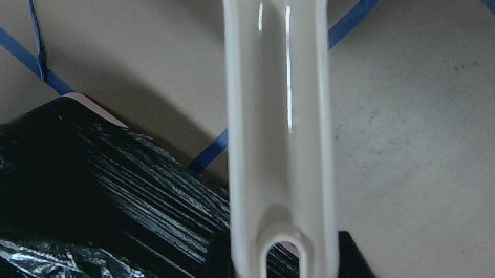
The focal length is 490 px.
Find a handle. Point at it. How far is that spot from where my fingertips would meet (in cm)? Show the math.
Where the fingertips would meet: at (279, 263), depth ≈ 16.0 cm
Handle: at (282, 192), depth ≈ 14.9 cm
Forward = object depth − fingertip depth = 14.9 − 16.0 = -1.1 cm
Right of the fingertips ≈ 0.0 cm
Down from the fingertips ≈ -2.6 cm
Total distance = √(forward² + right² + down²) = √((-1.1)² + 0.0² + (-2.6)²) = 2.8 cm
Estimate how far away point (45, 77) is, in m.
0.330
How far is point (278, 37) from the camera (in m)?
0.157
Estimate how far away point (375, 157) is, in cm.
33.5
